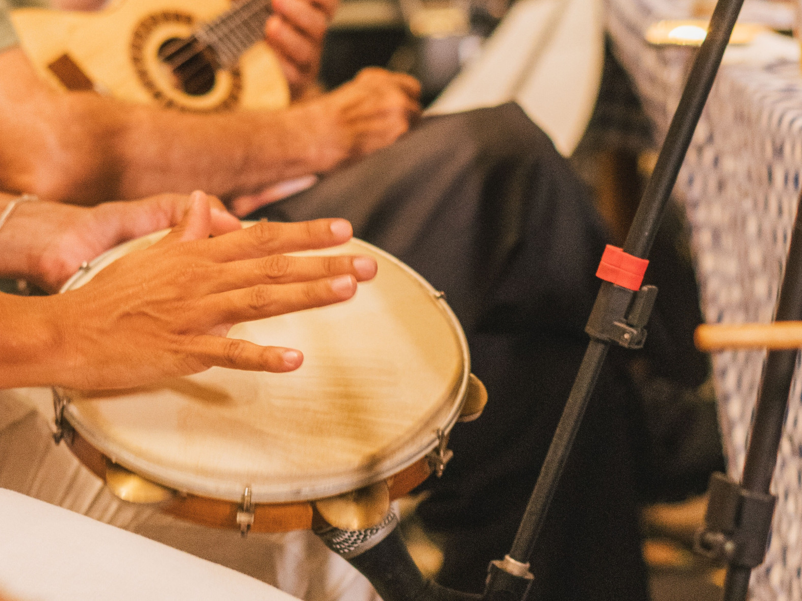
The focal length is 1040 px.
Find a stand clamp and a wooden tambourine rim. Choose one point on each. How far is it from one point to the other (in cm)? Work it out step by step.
Stand clamp: at (621, 301), depth ~ 61.5 cm
Wooden tambourine rim: at (302, 492), depth ~ 63.0 cm
Gap across the image ~ 22.3 cm
Depth gap = 63.0 - 61.5 = 1.5 cm
Distance = sqrt(gap across the image**2 + depth gap**2) = sqrt(22.3**2 + 1.5**2) = 22.4 cm
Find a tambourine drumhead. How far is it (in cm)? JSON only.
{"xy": [305, 408], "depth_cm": 68.9}
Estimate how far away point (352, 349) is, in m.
0.73
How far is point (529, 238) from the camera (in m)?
0.89
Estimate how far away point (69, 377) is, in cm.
65.3
